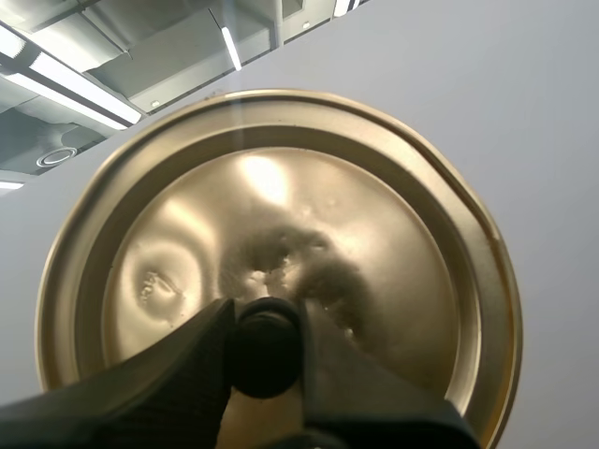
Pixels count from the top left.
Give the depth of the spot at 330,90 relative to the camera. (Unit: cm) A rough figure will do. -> 34 centimeters
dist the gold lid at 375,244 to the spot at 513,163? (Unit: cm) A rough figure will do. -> 27 centimeters
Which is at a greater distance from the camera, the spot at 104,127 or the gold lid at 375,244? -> the spot at 104,127
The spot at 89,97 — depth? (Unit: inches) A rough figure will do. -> 89 inches
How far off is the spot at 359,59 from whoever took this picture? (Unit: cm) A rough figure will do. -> 34 centimeters
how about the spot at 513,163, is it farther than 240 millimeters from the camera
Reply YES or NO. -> YES
